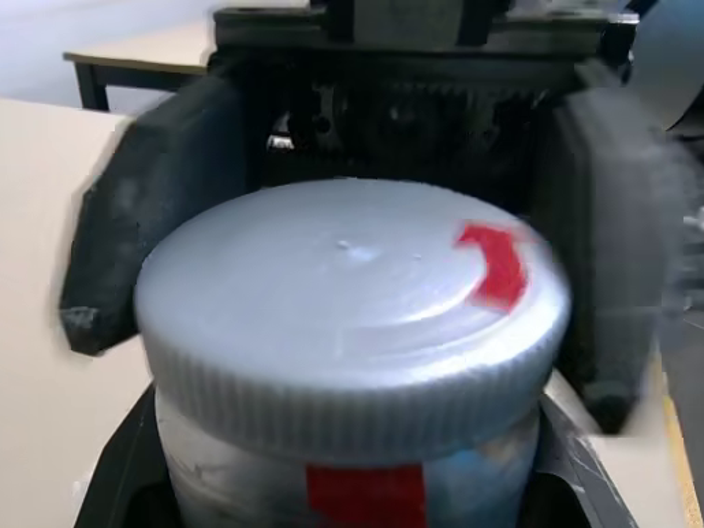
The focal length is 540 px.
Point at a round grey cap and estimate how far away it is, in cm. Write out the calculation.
Location: (339, 322)
Edges: (137, 315), (564, 328)
Size in pixels = sqrt((564 - 137)^2 + (328 - 315)^2) = 427 px
Real size: about 5.4 cm
Depth = focal length * real size / size in pixels = 540 * 5.4 / 427 = 6.8 cm
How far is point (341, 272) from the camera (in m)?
0.073
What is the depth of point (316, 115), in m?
0.130
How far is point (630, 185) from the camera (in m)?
0.078
